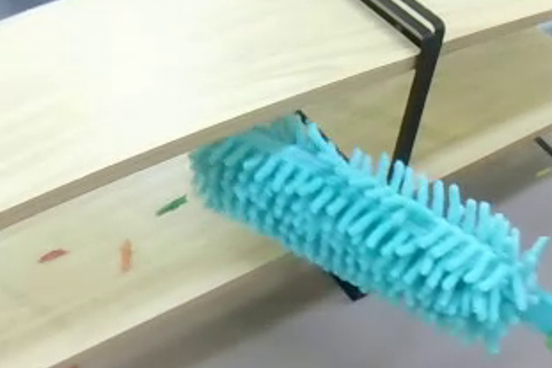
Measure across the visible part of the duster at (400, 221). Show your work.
Real size ≈ 9.3 cm
Edge pixels: (369, 292), (422, 175)
Size in pixels = √((422 - 369)² + (292 - 175)²) = 128 px
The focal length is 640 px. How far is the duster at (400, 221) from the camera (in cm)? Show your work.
Distance from the camera = focal length × real size / size in pixels = 640 × 9.3 / 128 = 46.5 cm
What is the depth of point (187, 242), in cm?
56.7
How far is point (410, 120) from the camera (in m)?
0.50
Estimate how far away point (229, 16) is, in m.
0.46
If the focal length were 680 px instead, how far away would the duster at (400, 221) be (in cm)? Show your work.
Distance from the camera = focal length × real size / size in pixels = 680 × 9.3 / 128 = 49.4 cm
